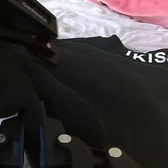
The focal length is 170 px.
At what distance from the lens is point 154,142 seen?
0.485 ft

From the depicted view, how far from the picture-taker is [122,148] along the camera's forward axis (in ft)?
0.465

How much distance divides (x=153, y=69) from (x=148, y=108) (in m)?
0.086

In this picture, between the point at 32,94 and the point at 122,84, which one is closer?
the point at 32,94

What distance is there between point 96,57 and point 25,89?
0.138m

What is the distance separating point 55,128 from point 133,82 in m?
0.138

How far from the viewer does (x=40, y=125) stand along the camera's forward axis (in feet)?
0.297

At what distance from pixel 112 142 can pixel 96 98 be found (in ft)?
0.164

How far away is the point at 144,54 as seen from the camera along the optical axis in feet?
0.901

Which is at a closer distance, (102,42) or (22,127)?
(22,127)

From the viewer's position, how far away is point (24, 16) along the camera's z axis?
3.41 inches

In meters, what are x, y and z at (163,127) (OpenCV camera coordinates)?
(0.089, 0.046, 0.158)

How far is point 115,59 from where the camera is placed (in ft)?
0.768

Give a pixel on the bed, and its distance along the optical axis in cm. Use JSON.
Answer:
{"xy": [86, 18], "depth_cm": 38.0}

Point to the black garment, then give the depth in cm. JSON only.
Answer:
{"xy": [126, 98], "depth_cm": 17.6}

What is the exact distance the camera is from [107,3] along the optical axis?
436 millimetres

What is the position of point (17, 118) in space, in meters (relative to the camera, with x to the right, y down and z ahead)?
(-0.040, 0.022, 0.095)

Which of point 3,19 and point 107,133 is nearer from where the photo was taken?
point 3,19

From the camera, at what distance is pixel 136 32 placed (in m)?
0.352
